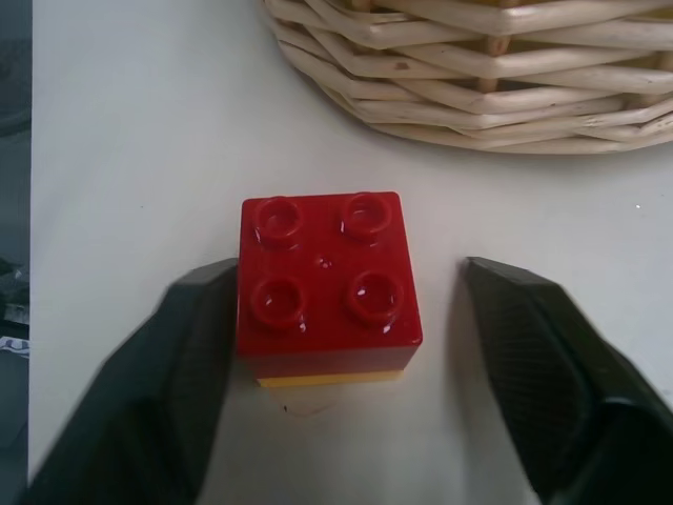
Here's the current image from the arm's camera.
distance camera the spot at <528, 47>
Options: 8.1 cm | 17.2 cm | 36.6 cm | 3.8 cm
8.1 cm
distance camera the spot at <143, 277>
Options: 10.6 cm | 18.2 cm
10.6 cm
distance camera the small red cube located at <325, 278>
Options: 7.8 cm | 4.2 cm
7.8 cm
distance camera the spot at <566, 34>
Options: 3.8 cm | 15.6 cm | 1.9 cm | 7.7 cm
7.7 cm
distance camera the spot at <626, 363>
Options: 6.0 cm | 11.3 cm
6.0 cm
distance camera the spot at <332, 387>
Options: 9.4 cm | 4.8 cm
9.4 cm
